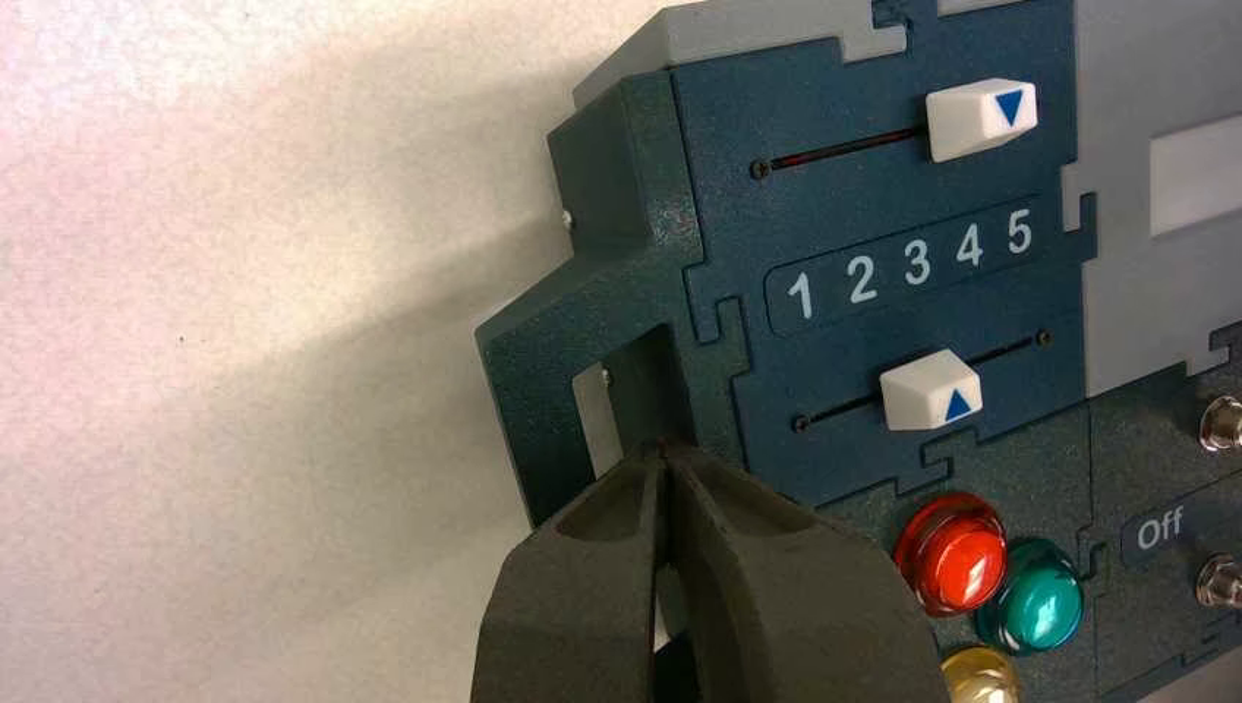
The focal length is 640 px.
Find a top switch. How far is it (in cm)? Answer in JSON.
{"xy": [980, 113], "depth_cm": 12.5}
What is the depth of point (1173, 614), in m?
0.198
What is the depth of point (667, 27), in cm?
11.9
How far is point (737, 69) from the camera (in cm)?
12.4
